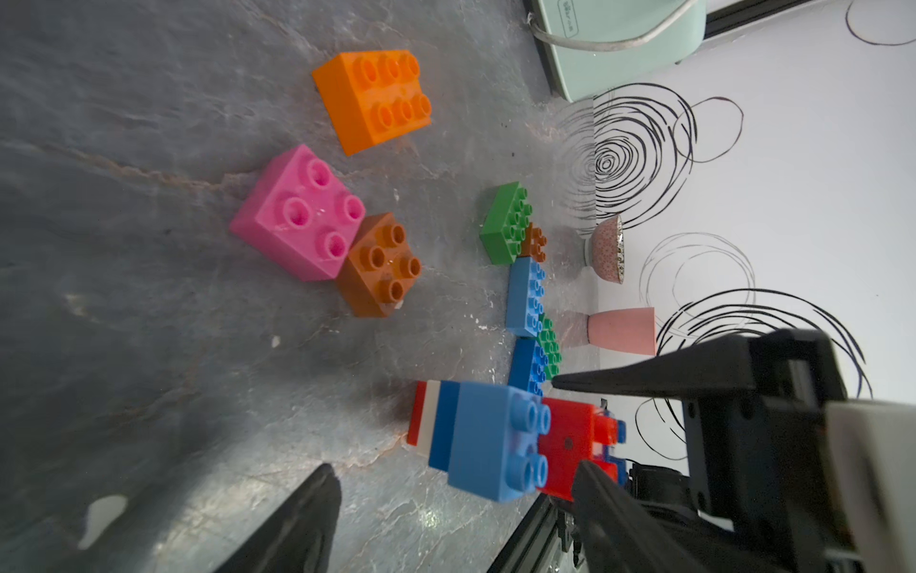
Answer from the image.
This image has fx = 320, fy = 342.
To get the blue brick located at (497,466) sharp after focusing on the green brick located at (510,211), would the focus have to move closer in?
Answer: yes
Turn the image upside down: which of the blue brick located at (497,466) or the green brick located at (510,211) would now appear lower?
Answer: the green brick
If they were matching objects, which would take up more pixels in this wrist-camera shot, the blue brick located at (497,466) or the green brick located at (510,211)?
Answer: the blue brick
